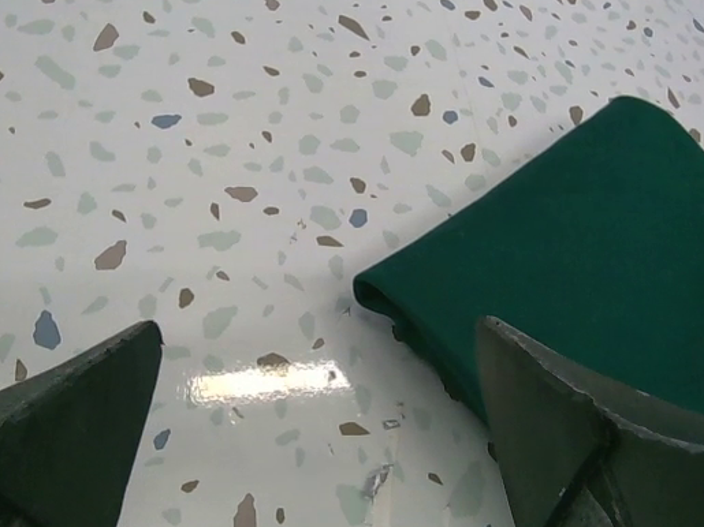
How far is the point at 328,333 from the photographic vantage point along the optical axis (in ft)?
1.074

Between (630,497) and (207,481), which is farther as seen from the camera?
(207,481)

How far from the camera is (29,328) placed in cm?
27.9

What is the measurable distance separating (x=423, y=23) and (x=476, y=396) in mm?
339

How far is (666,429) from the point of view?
77mm

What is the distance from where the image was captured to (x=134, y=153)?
0.336m

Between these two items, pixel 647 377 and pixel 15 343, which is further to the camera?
pixel 647 377

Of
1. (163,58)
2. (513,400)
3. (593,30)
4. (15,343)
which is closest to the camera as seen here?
(513,400)

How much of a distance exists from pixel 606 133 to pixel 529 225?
11.7 cm

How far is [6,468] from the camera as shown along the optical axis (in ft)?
0.262

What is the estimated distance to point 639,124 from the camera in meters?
0.395

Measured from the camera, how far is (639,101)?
40.5cm

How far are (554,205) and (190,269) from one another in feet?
0.768

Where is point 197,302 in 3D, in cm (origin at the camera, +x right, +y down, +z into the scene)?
(-9.0, 2.3, 31.1)

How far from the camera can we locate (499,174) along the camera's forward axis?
0.420m

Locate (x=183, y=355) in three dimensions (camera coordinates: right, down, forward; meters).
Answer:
(-0.094, 0.051, 0.298)

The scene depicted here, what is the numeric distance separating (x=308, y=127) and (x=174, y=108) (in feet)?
0.306

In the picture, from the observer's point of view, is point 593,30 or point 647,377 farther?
point 593,30

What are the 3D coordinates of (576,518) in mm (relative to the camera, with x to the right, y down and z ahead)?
(37, 43, 90)

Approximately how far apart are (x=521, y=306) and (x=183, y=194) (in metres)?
0.216

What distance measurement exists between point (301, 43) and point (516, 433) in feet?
1.215

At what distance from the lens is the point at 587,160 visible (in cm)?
37.2

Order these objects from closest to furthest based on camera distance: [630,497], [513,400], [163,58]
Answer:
[630,497]
[513,400]
[163,58]
